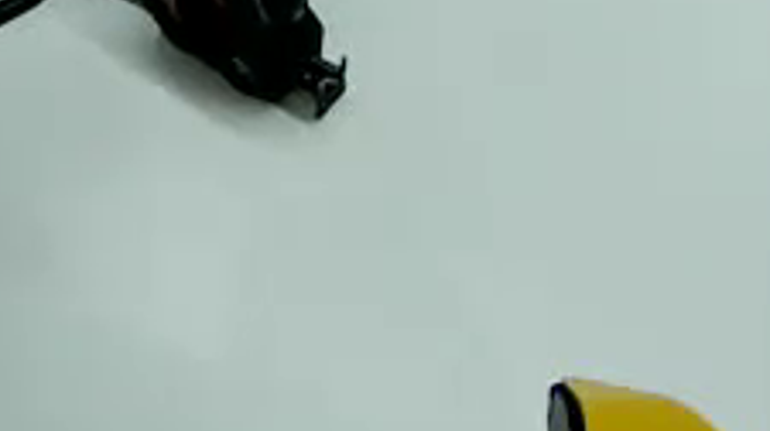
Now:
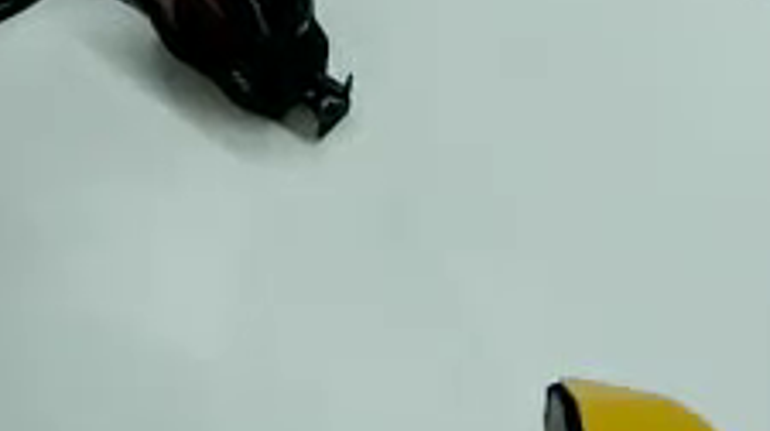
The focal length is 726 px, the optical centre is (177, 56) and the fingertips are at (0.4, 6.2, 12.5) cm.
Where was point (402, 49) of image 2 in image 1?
[398, 41]
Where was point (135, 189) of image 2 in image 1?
[137, 184]
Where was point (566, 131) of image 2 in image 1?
[554, 108]
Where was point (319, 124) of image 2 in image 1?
[316, 105]
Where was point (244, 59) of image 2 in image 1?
[244, 47]
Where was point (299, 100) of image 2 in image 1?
[297, 84]
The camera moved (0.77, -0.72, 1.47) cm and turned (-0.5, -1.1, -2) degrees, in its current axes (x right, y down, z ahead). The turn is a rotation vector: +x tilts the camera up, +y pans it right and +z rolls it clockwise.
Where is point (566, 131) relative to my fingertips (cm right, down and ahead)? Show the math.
Match in image 1: (554, 108)
Lens distortion: too large to triangulate
Depth by eye ≈ 30.5 cm
Right of the camera ≈ 18.3 cm
Down from the camera ≈ 3.5 cm
From the fingertips = (right, down, depth) − fingertips = (18.3, 3.5, 30.5) − (0.4, 6.2, 12.5) = (17.9, -2.7, 18.0) cm
Between the fingers? no
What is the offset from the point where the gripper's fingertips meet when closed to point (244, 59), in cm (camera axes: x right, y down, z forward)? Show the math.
Match in image 1: (244, 47)
Lens distortion: small
Without the rotation = (244, 47) rotated by (0.5, 1.1, 2) degrees = (258, 43)
Shift in y = 43 − 59 = -16 px
Pixels from centre = 43 − 56 = -13 px
Depth = (focal length × move down − pixels from centre × move ahead) ÷ shift = (726 × (-0.72) − (-13) × 1.47) ÷ (-16) = (-522.72 − (-19.11)) ÷ (-16) = -503.61 ÷ (-16) = 31.5 cm
Right of the camera = (x − centre x) × depth ÷ focal length = (244 − 177) × 31.5 ÷ 726 = 2.9 cm
Down from the camera = (y − centre y) × depth ÷ focal length = (59 − 56) × 31.5 ÷ 726 = 0.1 cm
From the fingertips = (right, down, depth) − fingertips = (2.9, 0.1, 31.5) − (0.4, 6.2, 12.5) = (2.5, -6.1, 19.0) cm
Between the fingers? no
